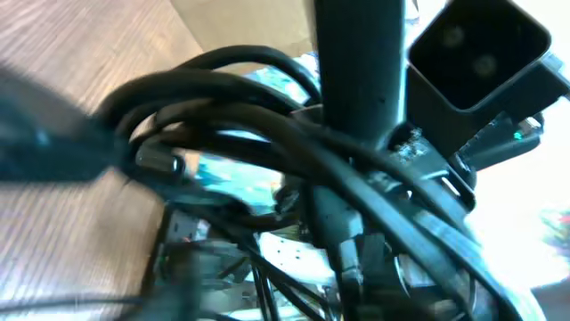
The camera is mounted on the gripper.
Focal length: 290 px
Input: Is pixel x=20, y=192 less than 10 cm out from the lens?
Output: no
